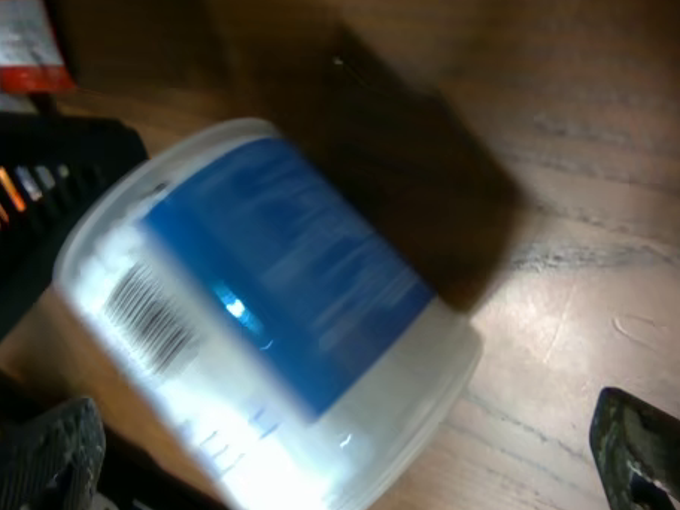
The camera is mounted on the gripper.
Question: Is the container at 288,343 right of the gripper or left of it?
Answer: left

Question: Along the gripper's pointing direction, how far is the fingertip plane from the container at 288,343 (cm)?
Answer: 1.5 cm forward.

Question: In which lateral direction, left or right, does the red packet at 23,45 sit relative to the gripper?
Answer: From what I can see, left.

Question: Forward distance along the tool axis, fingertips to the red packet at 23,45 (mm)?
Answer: That'd be 134 mm.

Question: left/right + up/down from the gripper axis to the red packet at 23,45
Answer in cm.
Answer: Go 12.5 cm left and 6.9 cm up.

